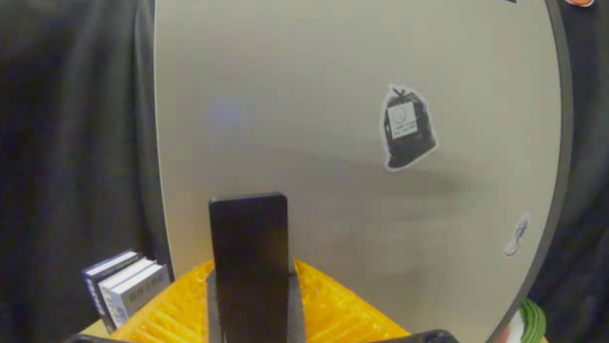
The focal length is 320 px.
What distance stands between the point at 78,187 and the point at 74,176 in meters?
0.036

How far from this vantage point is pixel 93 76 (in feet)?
2.320

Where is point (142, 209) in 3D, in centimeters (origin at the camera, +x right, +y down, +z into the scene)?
(-47.0, 13.9, 86.5)

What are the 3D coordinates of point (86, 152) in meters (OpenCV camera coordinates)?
(-0.567, -0.041, 0.710)

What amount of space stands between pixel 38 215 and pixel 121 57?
560 mm

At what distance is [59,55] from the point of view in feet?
1.899

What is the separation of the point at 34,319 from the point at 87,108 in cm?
66.5

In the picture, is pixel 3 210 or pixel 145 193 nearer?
pixel 3 210

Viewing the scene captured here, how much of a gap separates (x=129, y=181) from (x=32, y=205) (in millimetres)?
315

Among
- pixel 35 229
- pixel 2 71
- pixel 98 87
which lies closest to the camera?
pixel 2 71

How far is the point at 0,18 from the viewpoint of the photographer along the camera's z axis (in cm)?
37.2

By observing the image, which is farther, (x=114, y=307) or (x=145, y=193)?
(x=145, y=193)

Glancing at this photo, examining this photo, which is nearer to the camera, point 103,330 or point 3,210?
point 3,210

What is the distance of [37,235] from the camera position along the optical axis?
54.9 cm

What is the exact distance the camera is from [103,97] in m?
0.743

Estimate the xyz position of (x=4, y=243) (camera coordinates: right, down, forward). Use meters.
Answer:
(-0.634, 0.215, 0.460)

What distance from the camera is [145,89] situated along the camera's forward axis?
0.815m

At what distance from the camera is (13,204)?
19.35 inches

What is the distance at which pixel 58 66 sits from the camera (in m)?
0.582

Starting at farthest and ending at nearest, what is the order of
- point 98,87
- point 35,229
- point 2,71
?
point 98,87 → point 35,229 → point 2,71

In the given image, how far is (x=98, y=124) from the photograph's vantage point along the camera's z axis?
740 millimetres

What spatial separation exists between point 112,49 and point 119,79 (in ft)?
0.350

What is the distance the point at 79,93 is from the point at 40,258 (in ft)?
1.635
